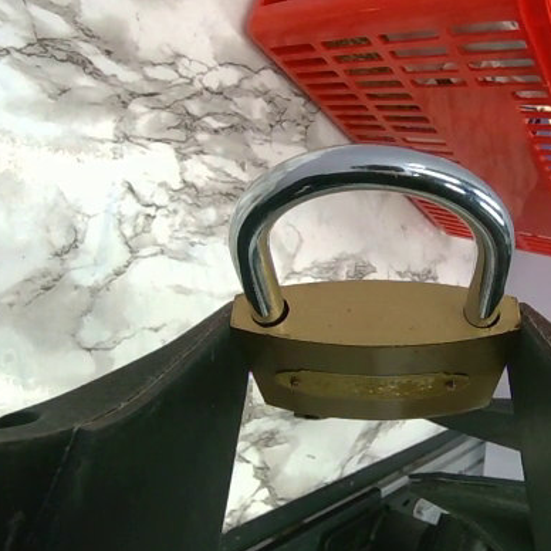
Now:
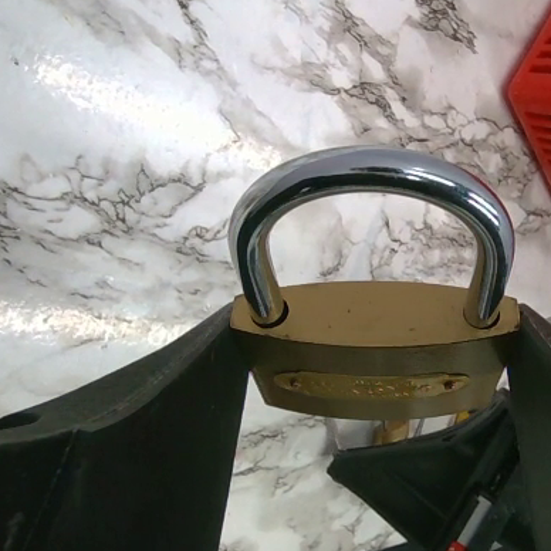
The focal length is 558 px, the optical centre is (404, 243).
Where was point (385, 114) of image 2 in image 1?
[86, 71]
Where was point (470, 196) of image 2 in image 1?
moved
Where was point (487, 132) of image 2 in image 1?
[239, 77]
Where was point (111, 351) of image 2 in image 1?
out of view
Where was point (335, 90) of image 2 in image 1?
[2, 50]
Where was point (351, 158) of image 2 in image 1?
moved
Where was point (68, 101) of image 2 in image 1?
out of view
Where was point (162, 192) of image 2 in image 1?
out of view
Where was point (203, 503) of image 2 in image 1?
on the gripper
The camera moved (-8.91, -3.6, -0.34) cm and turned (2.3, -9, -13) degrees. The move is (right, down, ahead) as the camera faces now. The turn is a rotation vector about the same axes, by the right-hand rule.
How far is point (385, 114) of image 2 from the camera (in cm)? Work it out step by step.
Same point in image 1: (86, 71)
Lens distortion: small
Without the rotation = (86, 71) rotated by (-2.3, 9, 13) degrees = (235, 53)
Parallax in x = 235 - 385 = -150 px
Pixels from centre = 235 - 404 = -169 px
Depth = (focal length * move right - pixels from centre * move ahead) / parallax = (558 * (-8.91) - (-169) * (-0.34)) / (-150) = (-4971.78 - 57.46) / (-150) = -5029.24 / (-150) = 33.5 cm
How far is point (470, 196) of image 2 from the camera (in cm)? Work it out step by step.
Same point in image 1: it moved, so can't triangulate
Estimated depth ≈ 10.1 cm
